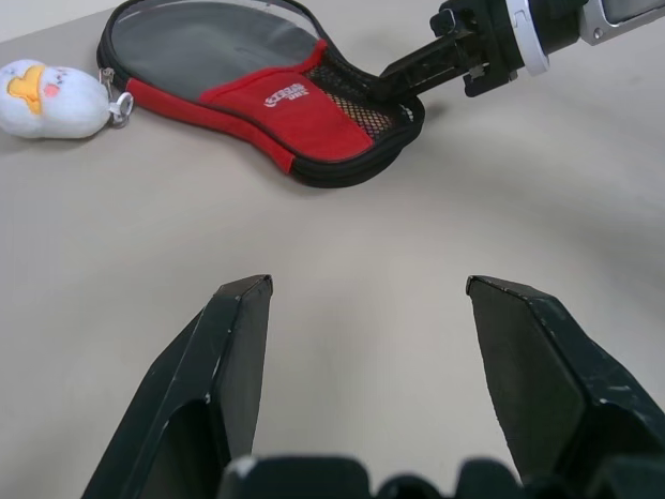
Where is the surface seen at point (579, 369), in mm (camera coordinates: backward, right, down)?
(-62, 37, 18)

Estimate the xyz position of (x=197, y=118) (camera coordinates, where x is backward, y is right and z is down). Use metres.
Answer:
(-0.291, -0.093, -0.090)

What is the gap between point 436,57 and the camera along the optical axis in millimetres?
271

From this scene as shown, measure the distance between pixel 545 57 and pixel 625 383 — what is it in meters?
0.252

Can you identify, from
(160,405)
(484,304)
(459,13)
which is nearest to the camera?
(160,405)

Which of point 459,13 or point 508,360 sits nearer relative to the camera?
point 508,360

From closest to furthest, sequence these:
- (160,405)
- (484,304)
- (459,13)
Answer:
(160,405), (484,304), (459,13)

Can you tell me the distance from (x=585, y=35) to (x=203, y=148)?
24.6 centimetres

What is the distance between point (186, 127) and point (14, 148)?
0.362 feet

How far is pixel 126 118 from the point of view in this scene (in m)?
0.300

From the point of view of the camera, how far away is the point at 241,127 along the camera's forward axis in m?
0.281

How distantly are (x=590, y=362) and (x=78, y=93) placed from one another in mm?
313

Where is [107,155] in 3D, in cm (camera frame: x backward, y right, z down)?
(-28.0, -14.9, -6.2)

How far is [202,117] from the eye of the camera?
0.950 feet

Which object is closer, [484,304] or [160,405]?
[160,405]

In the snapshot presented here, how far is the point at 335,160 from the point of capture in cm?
26.2

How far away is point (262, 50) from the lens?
1.139 feet

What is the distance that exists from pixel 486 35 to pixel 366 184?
0.376 ft

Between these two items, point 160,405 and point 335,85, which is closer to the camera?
point 160,405

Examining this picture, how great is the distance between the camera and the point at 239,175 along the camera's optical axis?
28.0 centimetres

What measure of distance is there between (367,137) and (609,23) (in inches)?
5.84

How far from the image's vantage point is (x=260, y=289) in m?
0.090

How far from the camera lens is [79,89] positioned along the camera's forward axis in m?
0.271
